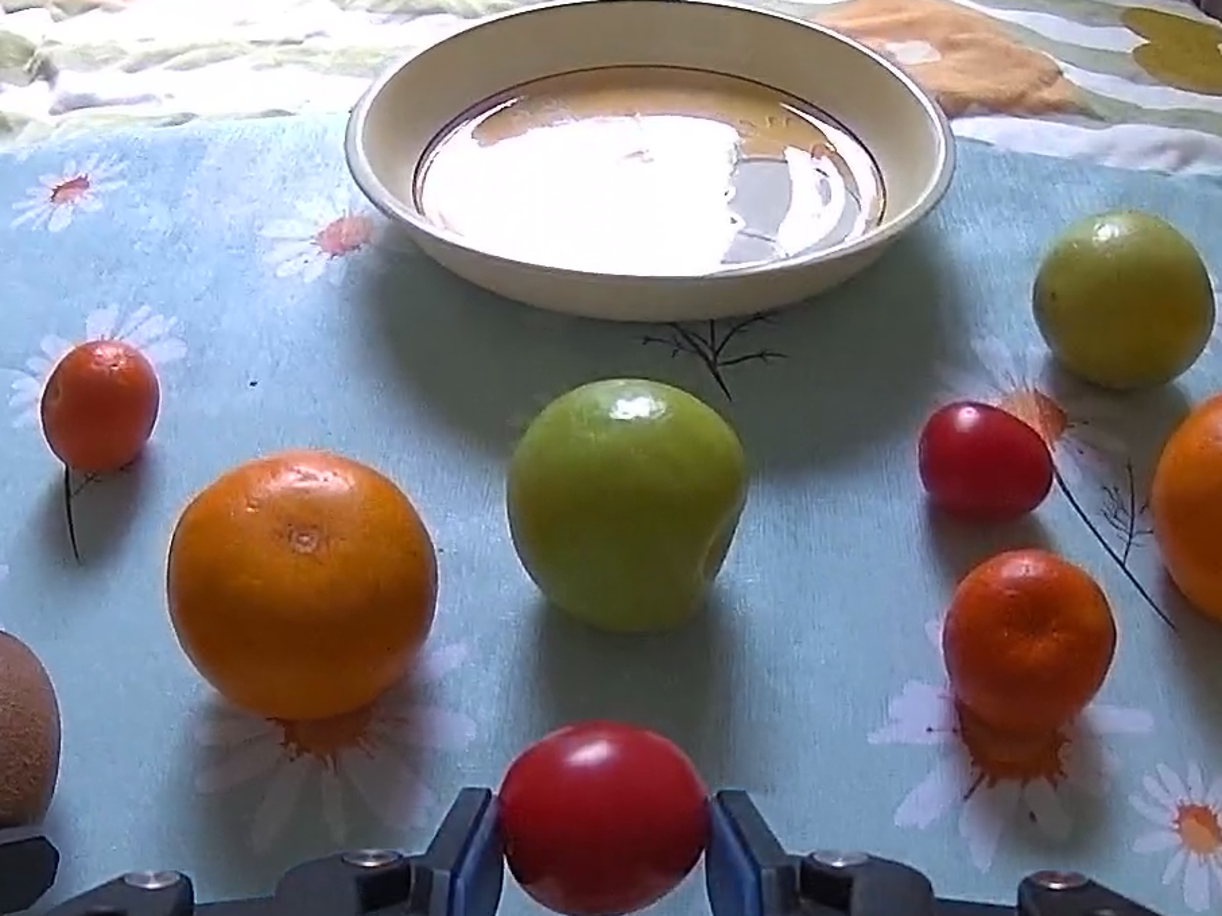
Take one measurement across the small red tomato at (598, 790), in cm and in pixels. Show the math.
Actual size ≈ 2.8 cm
Edges: (585, 722), (624, 915)
Size in pixels = √((624 - 585)² + (915 - 722)²) = 197 px
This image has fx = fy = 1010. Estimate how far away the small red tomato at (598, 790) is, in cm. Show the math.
Distance from the camera = focal length × actual size / size in pixels = 1010 × 2.8 / 197 = 14.4 cm
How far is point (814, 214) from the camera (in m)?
0.312
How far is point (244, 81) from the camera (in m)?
0.785
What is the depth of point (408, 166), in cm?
32.3
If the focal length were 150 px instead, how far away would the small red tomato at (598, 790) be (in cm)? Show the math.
Distance from the camera = focal length × actual size / size in pixels = 150 × 2.8 / 197 = 2.1 cm
